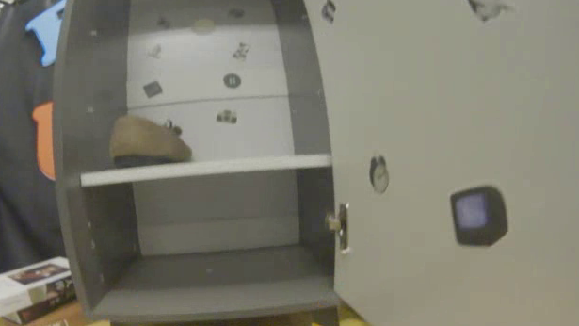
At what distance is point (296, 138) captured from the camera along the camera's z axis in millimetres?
625

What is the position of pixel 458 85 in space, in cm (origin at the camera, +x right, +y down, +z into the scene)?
(11.6, -6.4, 17.3)

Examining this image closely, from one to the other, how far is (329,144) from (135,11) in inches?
24.14

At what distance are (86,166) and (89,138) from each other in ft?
0.170

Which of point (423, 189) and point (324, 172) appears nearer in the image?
point (423, 189)

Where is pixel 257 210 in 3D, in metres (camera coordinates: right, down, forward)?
(-0.064, 0.110, 0.608)

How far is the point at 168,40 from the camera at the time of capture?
615 millimetres

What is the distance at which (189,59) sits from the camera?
62.1cm

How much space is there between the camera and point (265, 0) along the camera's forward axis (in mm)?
672

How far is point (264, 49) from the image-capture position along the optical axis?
0.660 m

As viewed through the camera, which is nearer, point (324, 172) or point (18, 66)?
point (324, 172)

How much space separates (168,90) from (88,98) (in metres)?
0.235

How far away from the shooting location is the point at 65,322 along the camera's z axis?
37.4cm

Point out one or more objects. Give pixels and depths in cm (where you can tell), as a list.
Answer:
- cabinet door (458, 124)
- shoe cabinet (200, 153): 60.9 cm

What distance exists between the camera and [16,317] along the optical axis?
301 mm

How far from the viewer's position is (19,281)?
1.210ft

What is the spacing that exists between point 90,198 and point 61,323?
32.2cm
